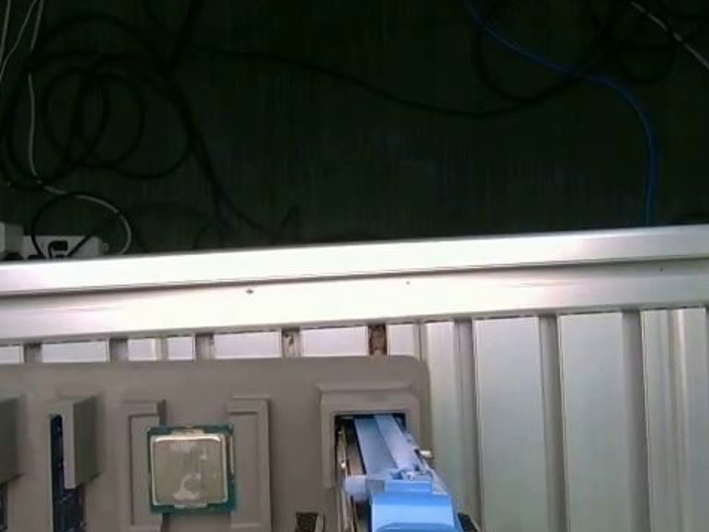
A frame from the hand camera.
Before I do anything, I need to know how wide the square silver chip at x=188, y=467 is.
roughly 0.037 metres
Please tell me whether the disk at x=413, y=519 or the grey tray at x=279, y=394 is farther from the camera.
the grey tray
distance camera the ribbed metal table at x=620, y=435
roughly 0.276 metres
